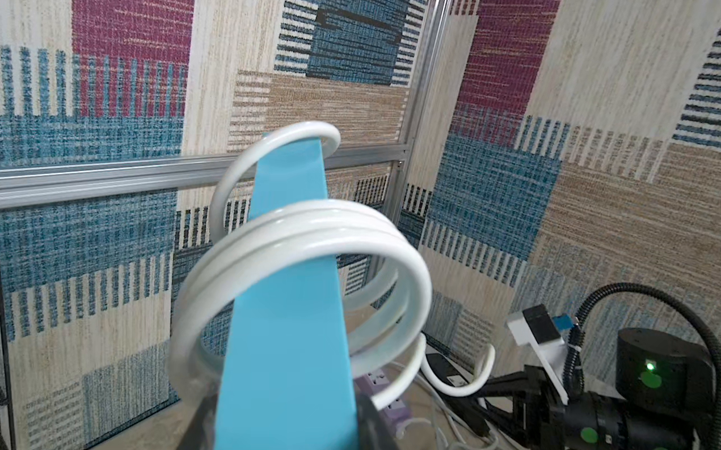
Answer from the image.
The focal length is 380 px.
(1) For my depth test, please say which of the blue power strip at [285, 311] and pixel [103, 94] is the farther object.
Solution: pixel [103, 94]
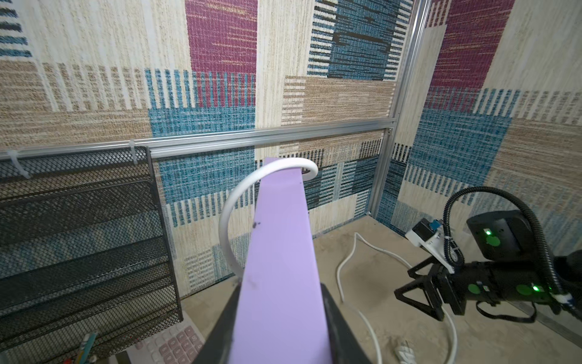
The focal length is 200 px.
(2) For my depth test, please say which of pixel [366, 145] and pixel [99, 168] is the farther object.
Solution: pixel [366, 145]
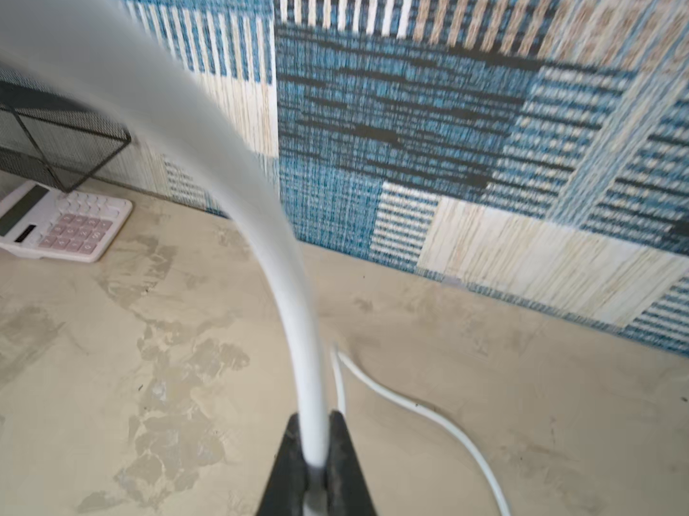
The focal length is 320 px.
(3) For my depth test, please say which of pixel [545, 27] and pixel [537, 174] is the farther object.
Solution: pixel [537, 174]
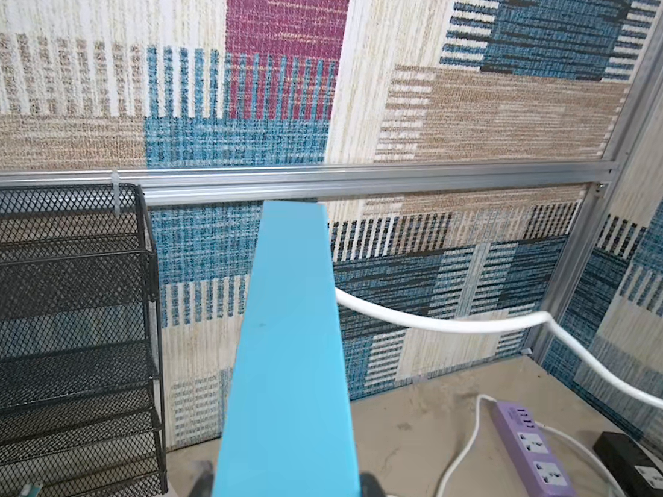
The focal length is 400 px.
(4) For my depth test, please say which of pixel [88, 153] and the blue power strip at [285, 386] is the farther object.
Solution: pixel [88, 153]
